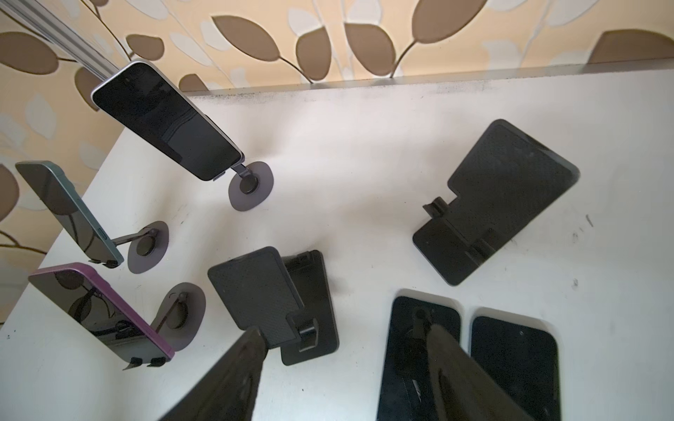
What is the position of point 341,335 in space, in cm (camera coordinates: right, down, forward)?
(-0.4, 14.3, 27.4)

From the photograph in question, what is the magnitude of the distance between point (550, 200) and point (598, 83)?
269mm

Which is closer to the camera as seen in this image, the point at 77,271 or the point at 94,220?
the point at 77,271

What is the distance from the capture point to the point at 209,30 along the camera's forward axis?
0.427m

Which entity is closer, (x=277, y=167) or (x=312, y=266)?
(x=312, y=266)

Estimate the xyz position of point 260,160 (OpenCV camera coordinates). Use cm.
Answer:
(-14.8, -7.1, 41.4)

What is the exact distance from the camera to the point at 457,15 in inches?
12.67

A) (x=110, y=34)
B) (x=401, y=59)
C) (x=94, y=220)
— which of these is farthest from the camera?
(x=110, y=34)

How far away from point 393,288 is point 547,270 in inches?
6.26

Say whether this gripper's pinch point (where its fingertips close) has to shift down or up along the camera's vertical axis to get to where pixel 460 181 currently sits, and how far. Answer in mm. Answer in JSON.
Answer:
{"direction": "up", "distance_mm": 69}

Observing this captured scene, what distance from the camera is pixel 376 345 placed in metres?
0.261

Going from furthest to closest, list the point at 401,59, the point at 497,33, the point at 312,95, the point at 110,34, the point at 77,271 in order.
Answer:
the point at 110,34, the point at 312,95, the point at 401,59, the point at 497,33, the point at 77,271

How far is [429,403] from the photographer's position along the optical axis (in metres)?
0.226

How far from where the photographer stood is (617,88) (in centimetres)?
29.7

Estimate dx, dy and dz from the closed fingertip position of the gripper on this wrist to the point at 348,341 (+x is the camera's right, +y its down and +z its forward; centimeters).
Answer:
(0.4, 9.7, 17.6)

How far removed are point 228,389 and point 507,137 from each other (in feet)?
0.717

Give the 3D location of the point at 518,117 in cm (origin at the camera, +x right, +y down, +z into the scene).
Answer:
(23.1, -10.9, 31.7)

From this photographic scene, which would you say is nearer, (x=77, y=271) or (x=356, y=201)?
(x=77, y=271)

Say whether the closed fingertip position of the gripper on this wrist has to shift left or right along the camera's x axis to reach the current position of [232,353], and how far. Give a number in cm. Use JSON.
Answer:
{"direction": "left", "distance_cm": 3.5}

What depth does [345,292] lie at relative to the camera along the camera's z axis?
291 mm

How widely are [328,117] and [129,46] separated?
481 mm

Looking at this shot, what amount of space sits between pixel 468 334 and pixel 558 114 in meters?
0.282

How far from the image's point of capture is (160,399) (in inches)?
11.96

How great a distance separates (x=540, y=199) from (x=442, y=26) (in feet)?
0.940

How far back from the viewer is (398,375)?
24.1 cm

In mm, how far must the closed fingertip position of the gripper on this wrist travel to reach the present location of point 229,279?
156

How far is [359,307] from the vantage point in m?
0.281
